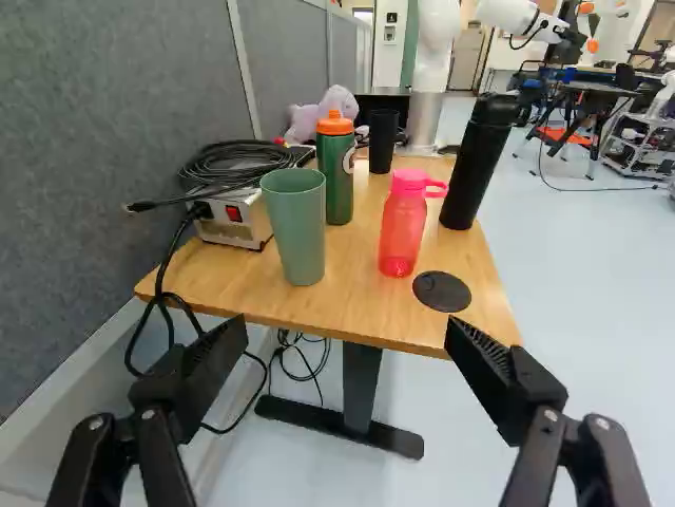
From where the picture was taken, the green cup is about 37.7cm away.
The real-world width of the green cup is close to 7.1cm.
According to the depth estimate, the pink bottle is 36.2cm from the camera.
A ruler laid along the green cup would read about 17.9cm.
